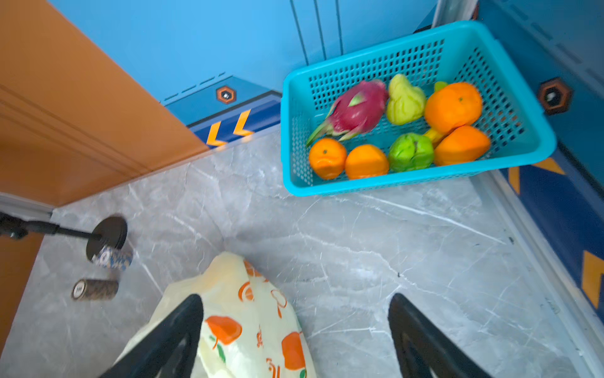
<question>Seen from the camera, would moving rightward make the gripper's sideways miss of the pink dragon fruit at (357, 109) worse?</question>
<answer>no</answer>
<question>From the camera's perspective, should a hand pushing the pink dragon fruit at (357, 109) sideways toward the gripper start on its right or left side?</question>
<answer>right</answer>
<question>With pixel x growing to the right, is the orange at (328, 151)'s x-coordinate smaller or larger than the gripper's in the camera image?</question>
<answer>larger</answer>
